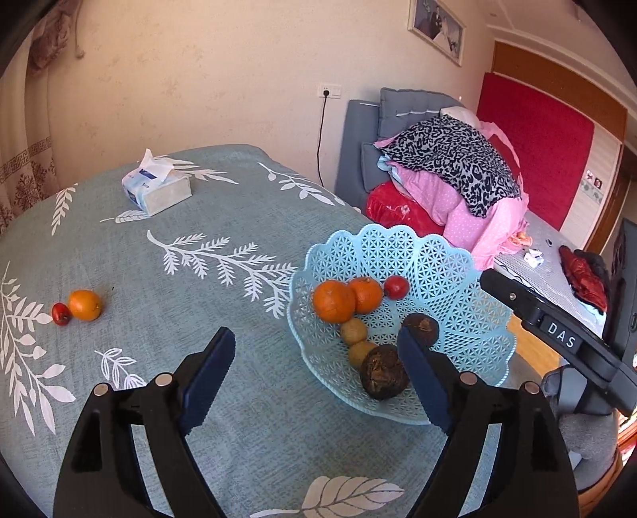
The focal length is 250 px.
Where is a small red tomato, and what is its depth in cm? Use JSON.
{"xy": [397, 286], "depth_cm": 25.0}
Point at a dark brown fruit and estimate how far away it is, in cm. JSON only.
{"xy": [383, 376], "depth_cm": 15.2}
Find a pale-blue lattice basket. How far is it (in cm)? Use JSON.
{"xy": [443, 277], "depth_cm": 25.9}
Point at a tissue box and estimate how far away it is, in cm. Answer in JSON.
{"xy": [153, 195], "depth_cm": 31.6}
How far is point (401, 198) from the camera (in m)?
1.454
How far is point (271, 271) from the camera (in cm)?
28.2
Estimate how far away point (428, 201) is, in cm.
129.9
